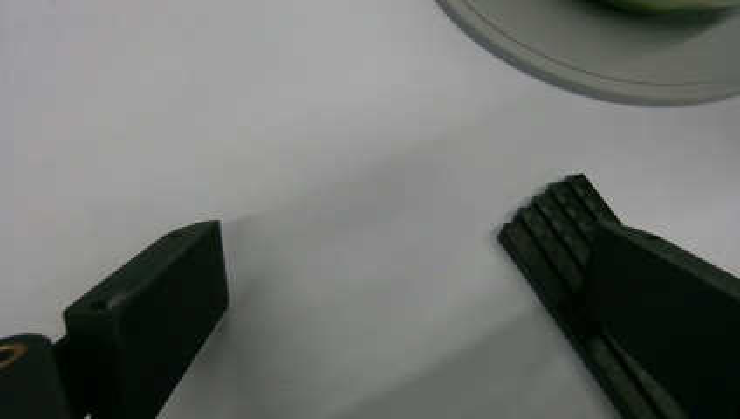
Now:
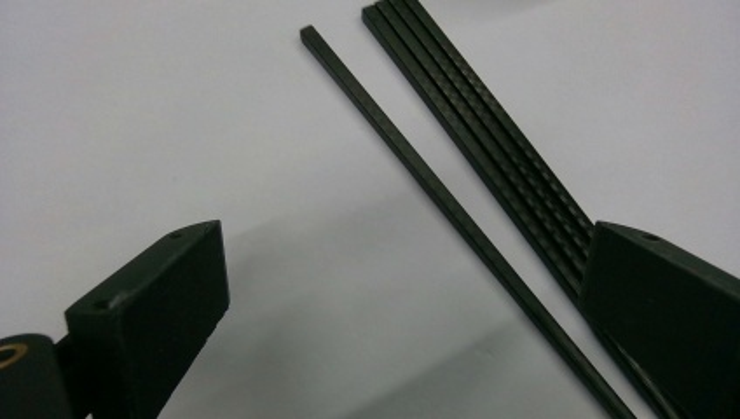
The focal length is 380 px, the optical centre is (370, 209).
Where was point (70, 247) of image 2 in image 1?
out of view
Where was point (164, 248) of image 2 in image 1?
on the gripper
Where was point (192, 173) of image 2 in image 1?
out of view
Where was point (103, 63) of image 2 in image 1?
hidden
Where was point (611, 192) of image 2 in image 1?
out of view
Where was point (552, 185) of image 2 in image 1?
moved
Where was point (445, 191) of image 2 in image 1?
out of view
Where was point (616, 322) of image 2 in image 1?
on the gripper
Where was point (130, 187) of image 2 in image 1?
out of view
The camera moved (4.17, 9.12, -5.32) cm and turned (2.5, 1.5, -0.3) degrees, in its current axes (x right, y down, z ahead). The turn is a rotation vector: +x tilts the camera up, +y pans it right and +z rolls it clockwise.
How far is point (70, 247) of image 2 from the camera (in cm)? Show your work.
Match in image 1: out of view, so can't triangulate
Depth by eye ≈ 11.9 cm
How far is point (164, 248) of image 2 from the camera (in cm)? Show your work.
Match in image 1: it moves with the camera, so can't triangulate
Depth by eye ≈ 7.3 cm
